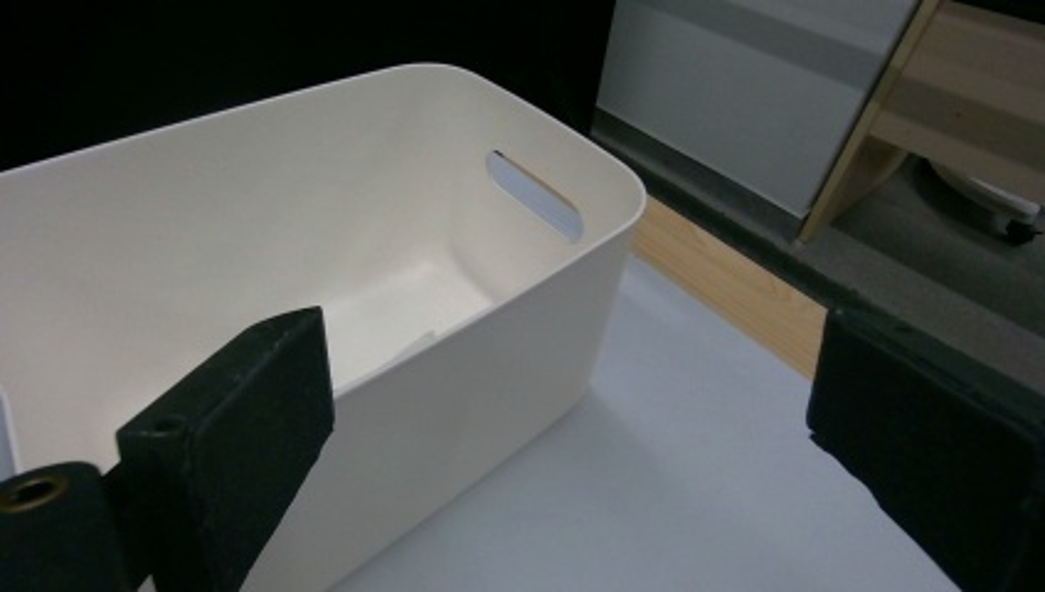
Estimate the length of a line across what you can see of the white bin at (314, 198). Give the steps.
True span ≈ 22.3 cm
Opposite edges: (270, 102), (386, 543)
Span in pixels = √((386 − 270)² + (543 − 102)²) = 456 px
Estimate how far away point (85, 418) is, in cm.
26.8
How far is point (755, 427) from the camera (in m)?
0.321
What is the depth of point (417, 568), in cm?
25.8
